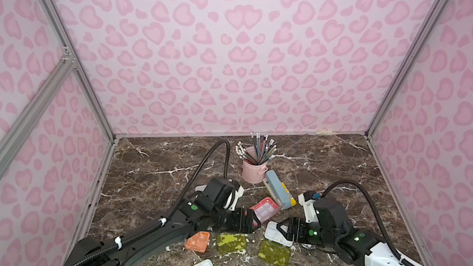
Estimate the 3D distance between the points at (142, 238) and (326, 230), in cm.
45.0
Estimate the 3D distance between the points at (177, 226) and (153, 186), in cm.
54.3
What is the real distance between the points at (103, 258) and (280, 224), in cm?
50.2
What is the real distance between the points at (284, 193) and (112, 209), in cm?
62.9
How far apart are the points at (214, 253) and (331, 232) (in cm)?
39.5
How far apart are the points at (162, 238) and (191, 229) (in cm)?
7.5
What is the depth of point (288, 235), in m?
0.744
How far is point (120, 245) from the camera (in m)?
0.462
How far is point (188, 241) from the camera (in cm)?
90.3
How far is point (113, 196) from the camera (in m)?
1.042
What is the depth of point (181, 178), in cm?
108.5
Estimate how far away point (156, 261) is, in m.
0.877
